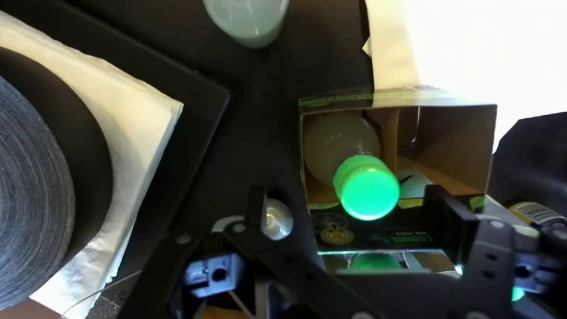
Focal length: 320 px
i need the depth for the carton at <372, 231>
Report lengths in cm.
16.4 cm.
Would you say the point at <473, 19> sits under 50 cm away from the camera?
Yep.
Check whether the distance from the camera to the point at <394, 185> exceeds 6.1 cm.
Yep.
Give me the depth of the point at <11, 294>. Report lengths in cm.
18.4 cm.
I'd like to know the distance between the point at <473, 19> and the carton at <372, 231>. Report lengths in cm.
22.0 cm.
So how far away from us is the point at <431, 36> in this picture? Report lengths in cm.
27.5 cm.
